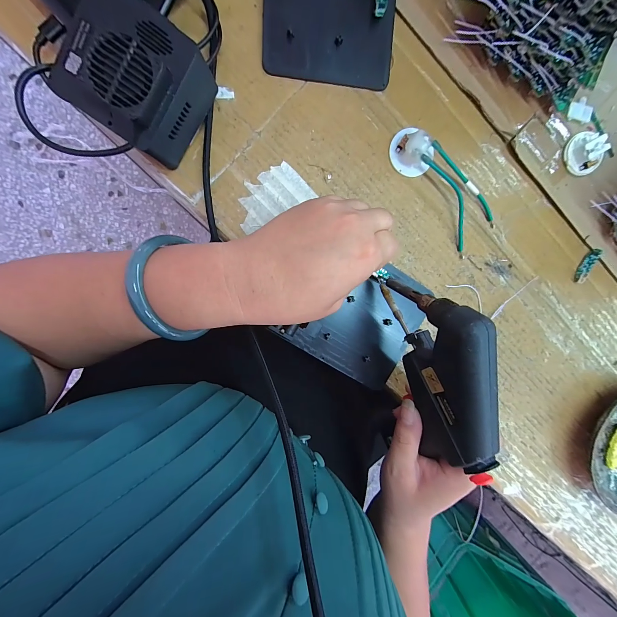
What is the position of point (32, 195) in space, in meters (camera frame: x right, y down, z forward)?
(-0.877, -0.357, 0.849)

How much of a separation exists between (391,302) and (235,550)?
0.194 meters

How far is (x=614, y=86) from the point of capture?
0.263m

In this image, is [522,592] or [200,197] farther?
[522,592]

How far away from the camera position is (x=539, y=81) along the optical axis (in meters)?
0.242

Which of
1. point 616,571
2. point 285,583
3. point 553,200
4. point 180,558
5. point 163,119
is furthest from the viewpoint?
point 616,571

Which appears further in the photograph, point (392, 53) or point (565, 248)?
point (565, 248)

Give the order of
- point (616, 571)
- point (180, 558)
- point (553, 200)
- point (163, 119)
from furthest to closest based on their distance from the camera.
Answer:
point (616, 571)
point (553, 200)
point (163, 119)
point (180, 558)

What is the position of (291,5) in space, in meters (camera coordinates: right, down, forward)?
(-0.014, -0.247, 0.218)

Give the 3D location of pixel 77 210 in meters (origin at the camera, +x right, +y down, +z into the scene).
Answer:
(-0.757, -0.322, 0.875)

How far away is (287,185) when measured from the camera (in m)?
0.238

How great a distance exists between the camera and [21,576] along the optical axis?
90 millimetres

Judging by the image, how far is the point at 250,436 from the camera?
0.168 metres

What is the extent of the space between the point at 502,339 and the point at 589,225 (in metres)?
0.148

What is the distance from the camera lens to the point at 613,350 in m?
0.301

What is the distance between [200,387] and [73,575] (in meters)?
0.095

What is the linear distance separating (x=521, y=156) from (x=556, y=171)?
0.124 feet

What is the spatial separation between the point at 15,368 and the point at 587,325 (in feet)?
1.596

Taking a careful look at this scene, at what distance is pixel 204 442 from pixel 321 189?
218 mm

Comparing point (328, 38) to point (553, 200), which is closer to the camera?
point (328, 38)

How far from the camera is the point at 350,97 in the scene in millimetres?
239

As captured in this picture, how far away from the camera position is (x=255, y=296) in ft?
0.518

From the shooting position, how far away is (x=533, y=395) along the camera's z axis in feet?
0.954
